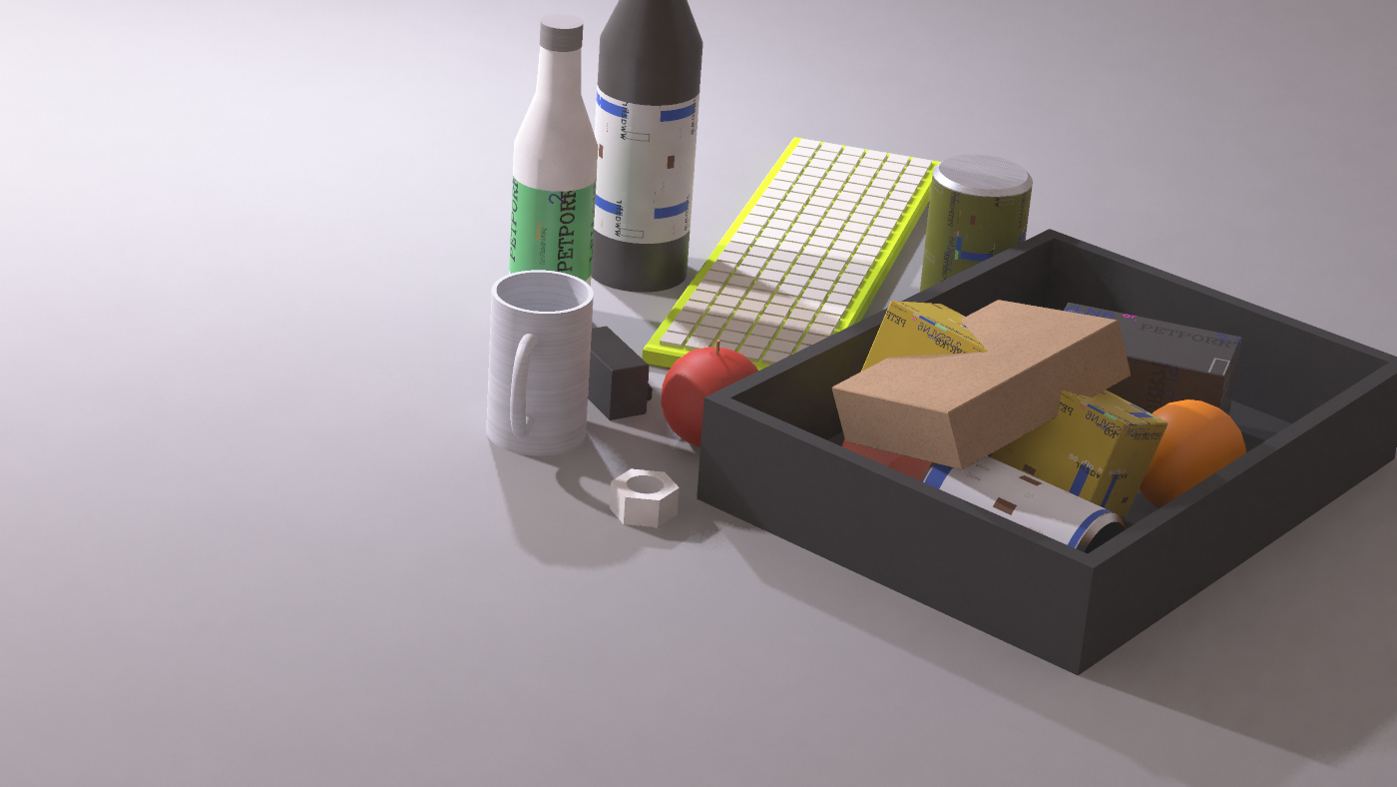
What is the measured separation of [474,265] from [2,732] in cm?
69.6

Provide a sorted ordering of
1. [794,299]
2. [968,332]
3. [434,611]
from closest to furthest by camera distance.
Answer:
1. [434,611]
2. [968,332]
3. [794,299]

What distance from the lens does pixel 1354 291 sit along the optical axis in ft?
7.675

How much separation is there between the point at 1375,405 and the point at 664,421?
48.3 centimetres

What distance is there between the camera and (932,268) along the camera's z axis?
223.3 centimetres

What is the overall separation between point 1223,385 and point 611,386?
0.415m

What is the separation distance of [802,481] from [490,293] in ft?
1.366

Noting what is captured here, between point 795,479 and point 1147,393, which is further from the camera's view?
point 1147,393

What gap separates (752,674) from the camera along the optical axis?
1.786 metres

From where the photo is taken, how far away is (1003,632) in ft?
6.024

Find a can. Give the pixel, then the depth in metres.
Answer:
(973,214), 2.194 metres

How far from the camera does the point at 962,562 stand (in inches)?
72.44

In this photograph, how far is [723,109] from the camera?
2594 millimetres

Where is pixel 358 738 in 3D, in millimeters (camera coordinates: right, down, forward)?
(-192, 195, 1698)

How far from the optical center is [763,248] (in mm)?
2297

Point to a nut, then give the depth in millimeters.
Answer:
[644,497], 1928 millimeters

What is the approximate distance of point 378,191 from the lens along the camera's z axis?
7.836ft

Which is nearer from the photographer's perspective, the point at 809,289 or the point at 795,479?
the point at 795,479

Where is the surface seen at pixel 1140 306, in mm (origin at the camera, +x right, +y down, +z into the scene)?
(320, -63, 2174)
